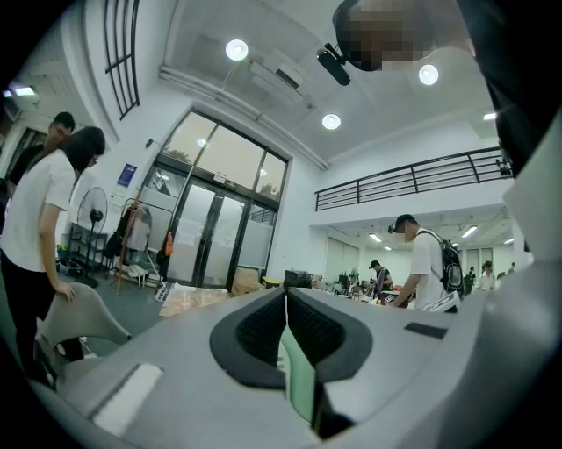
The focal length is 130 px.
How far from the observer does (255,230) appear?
334.9 centimetres

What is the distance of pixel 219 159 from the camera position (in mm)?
2919

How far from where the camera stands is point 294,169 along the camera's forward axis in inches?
154.98

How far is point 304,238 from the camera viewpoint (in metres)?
3.941

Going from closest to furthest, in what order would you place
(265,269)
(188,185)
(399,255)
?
1. (188,185)
2. (265,269)
3. (399,255)

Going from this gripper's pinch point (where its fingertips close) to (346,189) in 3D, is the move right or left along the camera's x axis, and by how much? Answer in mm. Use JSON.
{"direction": "right", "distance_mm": 1792}

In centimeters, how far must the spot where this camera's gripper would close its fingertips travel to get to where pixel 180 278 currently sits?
316.4

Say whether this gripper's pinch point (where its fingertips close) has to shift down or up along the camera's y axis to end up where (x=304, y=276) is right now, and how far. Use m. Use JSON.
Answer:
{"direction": "down", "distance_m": 1.201}

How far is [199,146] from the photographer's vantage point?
263.8 cm

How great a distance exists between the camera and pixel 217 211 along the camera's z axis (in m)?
2.800

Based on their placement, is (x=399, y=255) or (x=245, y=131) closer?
(x=245, y=131)

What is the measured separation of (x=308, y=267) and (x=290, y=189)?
95.03 inches

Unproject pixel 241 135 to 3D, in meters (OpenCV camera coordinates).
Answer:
(-1.165, -2.522, 3.288)

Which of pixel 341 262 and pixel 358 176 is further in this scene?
pixel 341 262

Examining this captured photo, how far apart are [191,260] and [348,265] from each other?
5663 mm

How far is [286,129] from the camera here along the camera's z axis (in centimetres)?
369.3

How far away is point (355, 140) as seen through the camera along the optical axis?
3521mm

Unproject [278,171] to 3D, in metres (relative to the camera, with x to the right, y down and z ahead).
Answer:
(-0.126, -1.640, 3.987)

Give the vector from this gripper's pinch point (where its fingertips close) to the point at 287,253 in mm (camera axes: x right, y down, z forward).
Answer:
(121, 744, 3423)

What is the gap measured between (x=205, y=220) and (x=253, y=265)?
5.174ft

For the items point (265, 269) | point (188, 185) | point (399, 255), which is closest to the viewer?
point (188, 185)

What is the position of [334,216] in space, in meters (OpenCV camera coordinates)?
(1.397, -0.205, 3.477)

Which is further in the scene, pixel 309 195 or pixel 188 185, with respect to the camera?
pixel 309 195

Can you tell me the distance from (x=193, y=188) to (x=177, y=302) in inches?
87.54

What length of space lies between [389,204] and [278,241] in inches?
108.11

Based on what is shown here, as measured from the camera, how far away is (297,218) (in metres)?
3.832

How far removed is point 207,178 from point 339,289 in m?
4.721
